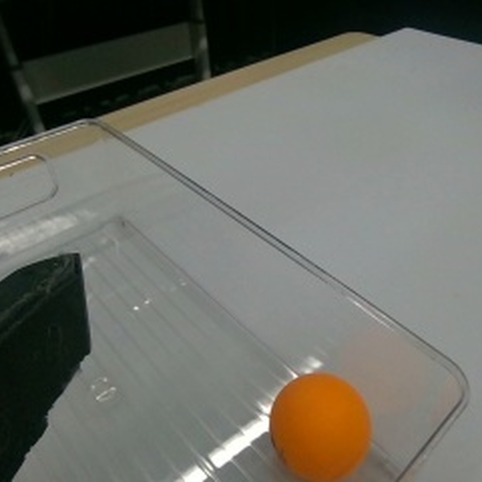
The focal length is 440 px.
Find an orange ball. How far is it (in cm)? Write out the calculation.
Position in the image: (320, 426)
Opposite edges: (270, 426), (370, 426)
Size in pixels = 370 - 270 = 100 px
True size ≈ 3.9 cm
Depth = focal length × true size / size in pixels = 440 × 3.9 / 100 = 17.2 cm
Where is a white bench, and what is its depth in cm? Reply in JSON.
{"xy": [458, 151], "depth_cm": 39.4}
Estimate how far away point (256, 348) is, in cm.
23.5
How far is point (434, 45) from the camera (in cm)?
63.6
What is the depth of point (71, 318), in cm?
7.8
